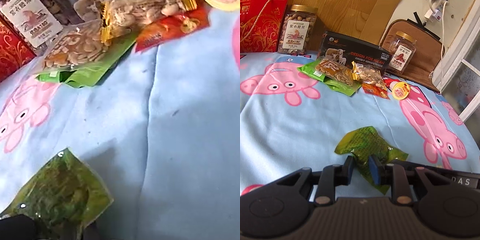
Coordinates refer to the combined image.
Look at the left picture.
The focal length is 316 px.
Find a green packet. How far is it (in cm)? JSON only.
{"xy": [62, 197], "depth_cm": 16.1}
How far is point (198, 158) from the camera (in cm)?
14.5
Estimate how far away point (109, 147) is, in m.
0.198
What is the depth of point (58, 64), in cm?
30.0
